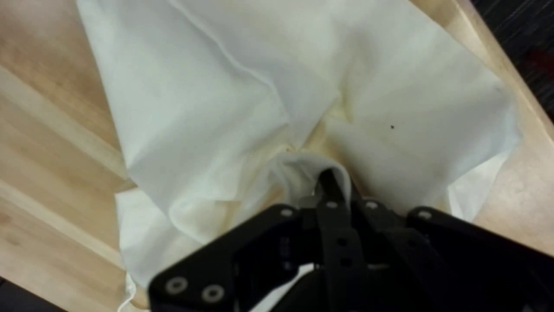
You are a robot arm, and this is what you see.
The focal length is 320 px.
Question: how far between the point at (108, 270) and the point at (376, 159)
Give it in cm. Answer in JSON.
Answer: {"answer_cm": 36.8}

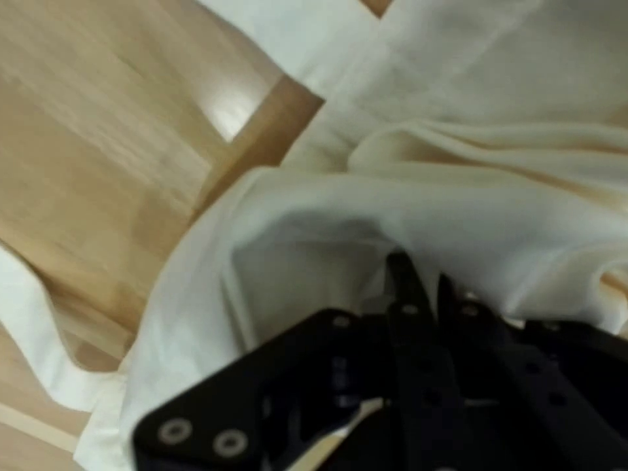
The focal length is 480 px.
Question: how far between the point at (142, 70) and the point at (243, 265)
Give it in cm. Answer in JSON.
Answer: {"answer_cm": 6.9}

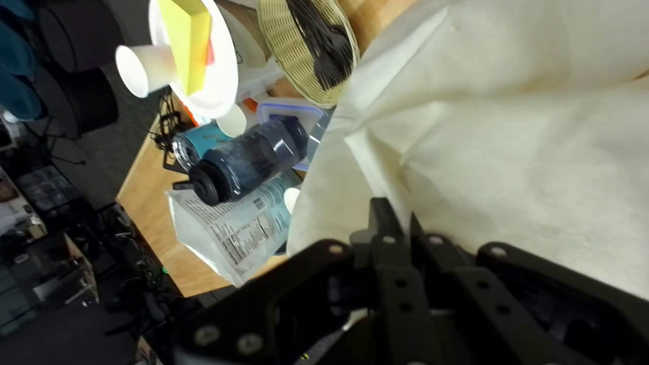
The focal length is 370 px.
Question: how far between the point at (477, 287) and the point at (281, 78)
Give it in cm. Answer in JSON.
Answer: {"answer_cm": 68.7}

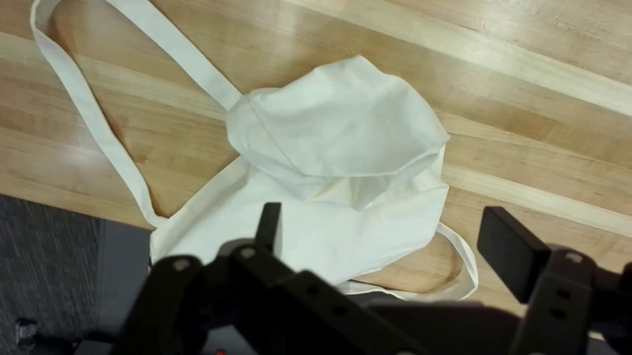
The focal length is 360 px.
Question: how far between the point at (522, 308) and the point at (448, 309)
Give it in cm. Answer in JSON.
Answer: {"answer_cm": 53.9}

